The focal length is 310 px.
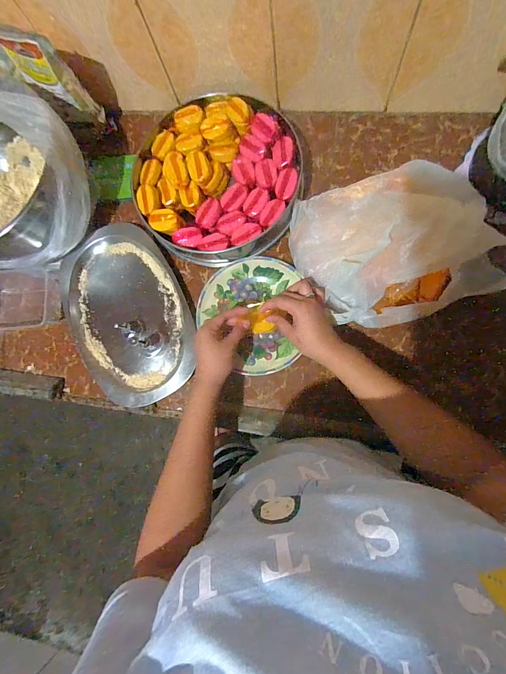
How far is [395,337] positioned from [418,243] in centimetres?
15.1

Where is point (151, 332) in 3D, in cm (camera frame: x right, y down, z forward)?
(-18.6, -0.9, 56.7)

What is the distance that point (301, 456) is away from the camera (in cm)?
36.8

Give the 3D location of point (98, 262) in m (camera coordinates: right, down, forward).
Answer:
(-0.299, -0.144, 0.600)

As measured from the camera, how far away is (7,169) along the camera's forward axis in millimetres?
618

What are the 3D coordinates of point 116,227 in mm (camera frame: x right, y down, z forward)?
(-265, -212, 600)

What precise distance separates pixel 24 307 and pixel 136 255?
25.7 centimetres

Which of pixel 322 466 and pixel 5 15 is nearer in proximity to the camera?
pixel 322 466

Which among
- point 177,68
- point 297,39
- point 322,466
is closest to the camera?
point 322,466

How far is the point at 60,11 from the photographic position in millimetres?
476

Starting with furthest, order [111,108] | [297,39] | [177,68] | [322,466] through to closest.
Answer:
[111,108] → [177,68] → [297,39] → [322,466]

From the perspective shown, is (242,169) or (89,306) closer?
(242,169)

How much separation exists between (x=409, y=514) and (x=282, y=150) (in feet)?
1.764

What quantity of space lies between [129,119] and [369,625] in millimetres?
816

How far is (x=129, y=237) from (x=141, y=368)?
0.253 m

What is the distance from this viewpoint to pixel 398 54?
0.462m

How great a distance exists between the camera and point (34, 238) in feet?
1.802

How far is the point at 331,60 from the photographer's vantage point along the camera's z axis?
0.493 metres

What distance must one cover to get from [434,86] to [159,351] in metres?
0.637

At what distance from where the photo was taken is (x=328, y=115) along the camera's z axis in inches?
22.56

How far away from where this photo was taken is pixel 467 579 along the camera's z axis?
6.90 inches

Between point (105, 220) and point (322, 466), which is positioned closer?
point (322, 466)

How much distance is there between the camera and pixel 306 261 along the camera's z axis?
519 mm
